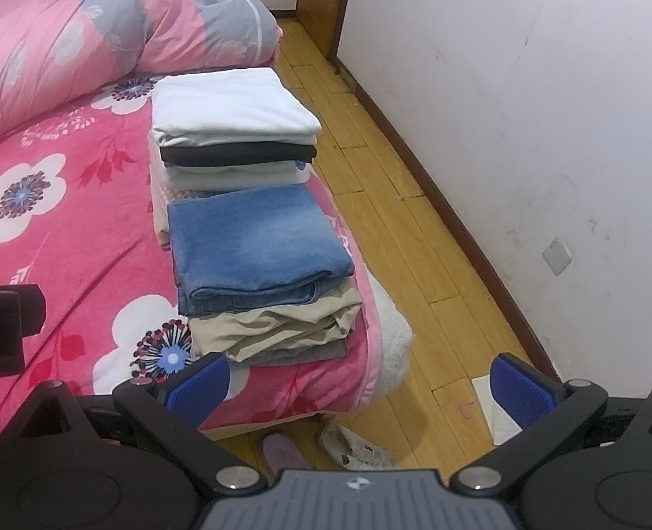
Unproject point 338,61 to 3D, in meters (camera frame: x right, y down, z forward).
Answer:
(0.054, -1.099, 2.057)

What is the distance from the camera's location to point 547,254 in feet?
3.579

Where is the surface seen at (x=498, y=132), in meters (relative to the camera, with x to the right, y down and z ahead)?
(0.529, -0.413, 1.158)

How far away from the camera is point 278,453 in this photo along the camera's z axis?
0.939 m

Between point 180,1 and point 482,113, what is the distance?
0.973m

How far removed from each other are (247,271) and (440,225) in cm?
111.9

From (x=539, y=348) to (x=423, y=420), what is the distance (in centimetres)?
45.9

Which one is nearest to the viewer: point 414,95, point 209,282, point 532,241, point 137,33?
point 209,282

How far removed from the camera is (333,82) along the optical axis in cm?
201.2

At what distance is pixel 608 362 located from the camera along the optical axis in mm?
936

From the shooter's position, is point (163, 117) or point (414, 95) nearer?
point (163, 117)

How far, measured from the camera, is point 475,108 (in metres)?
1.226

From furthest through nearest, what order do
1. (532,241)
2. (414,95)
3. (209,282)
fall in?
(414,95) > (532,241) > (209,282)

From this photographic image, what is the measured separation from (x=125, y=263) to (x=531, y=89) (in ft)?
3.591

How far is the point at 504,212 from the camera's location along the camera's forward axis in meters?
1.223

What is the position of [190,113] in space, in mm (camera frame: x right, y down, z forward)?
(-201, -219, 555)

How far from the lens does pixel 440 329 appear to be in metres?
1.234

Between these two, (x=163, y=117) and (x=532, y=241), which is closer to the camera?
(x=163, y=117)

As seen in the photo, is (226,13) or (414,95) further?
(414,95)

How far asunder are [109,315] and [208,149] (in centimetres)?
30.0

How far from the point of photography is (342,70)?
6.634 ft

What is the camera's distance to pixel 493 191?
1244 millimetres

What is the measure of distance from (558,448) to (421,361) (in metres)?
1.159
